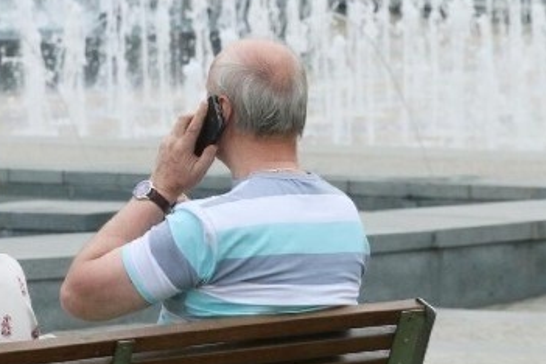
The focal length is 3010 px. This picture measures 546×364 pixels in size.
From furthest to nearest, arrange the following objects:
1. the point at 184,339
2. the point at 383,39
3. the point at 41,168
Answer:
the point at 383,39, the point at 41,168, the point at 184,339

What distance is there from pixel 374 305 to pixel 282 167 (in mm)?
328

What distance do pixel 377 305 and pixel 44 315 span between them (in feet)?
16.9

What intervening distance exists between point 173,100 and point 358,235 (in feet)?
63.5

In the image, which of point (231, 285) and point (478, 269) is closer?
point (231, 285)

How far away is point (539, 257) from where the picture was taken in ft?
40.9

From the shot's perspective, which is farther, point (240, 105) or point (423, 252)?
point (423, 252)

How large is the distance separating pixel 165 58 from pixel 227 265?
79.1ft

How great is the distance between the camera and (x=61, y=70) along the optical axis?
2813cm

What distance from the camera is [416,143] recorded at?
69.8ft

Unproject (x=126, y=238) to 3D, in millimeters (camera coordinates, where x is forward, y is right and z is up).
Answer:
(5880, -285, -111)

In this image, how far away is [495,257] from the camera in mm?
12240

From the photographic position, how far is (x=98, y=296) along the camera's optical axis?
577cm

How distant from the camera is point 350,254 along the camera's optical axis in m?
6.02

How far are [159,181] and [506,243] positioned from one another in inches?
257

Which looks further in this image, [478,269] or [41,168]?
[41,168]

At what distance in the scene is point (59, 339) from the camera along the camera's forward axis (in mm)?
5406

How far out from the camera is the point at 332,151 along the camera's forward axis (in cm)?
1685

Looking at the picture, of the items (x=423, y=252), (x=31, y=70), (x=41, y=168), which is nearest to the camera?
(x=423, y=252)

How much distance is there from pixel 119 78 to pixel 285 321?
73.6ft

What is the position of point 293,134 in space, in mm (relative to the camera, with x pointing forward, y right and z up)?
(5900, 40, 93)

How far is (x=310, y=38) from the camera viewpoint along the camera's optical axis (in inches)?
1287

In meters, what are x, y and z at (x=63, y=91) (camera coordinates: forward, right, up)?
(26.76, -1.87, 0.81)
